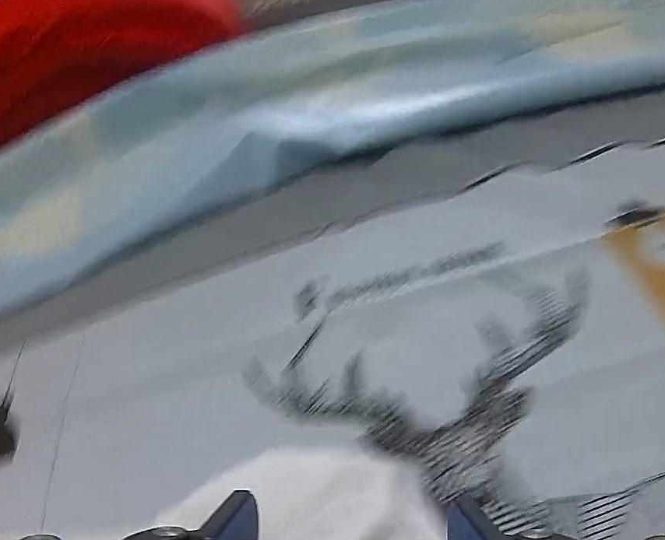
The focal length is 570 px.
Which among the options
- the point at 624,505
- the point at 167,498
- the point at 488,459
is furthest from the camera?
the point at 167,498

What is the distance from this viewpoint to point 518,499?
8.56 inches

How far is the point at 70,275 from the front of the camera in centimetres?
48.4

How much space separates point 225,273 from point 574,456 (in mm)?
267

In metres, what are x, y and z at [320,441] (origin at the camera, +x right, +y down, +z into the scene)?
(-0.006, 0.082, 0.273)

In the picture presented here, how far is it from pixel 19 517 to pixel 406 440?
23.2 centimetres

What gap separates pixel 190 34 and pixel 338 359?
0.466m

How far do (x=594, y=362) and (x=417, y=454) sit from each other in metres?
0.097

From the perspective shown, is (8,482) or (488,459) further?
(8,482)

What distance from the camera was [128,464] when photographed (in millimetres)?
297

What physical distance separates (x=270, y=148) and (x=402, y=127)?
108 millimetres

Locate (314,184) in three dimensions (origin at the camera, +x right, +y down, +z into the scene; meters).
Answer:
(-0.015, -0.070, 0.470)

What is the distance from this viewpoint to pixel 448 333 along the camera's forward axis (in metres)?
0.302

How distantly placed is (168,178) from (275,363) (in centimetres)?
25.3

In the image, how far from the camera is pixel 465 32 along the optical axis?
23.10 inches

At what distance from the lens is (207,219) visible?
48.3 centimetres

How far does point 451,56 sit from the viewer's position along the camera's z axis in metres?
0.571

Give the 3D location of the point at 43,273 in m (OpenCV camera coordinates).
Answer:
(-0.264, -0.005, 0.492)

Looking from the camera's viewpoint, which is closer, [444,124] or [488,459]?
[488,459]

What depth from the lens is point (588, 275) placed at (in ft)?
1.001

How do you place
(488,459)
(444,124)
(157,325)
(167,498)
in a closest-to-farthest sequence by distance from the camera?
1. (488,459)
2. (167,498)
3. (157,325)
4. (444,124)

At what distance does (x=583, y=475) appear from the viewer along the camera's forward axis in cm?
21.7

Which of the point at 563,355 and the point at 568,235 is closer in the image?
the point at 563,355
